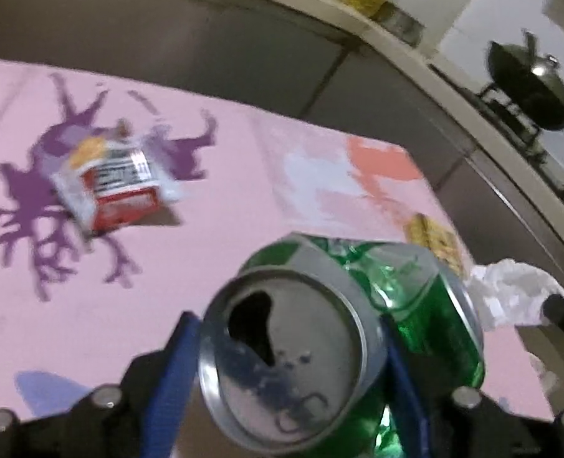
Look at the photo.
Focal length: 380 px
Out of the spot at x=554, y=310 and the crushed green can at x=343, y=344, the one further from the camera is the spot at x=554, y=310.
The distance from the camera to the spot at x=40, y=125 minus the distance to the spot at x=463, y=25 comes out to -0.85 meters.
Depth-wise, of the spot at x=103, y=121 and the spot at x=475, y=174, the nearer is the spot at x=103, y=121.
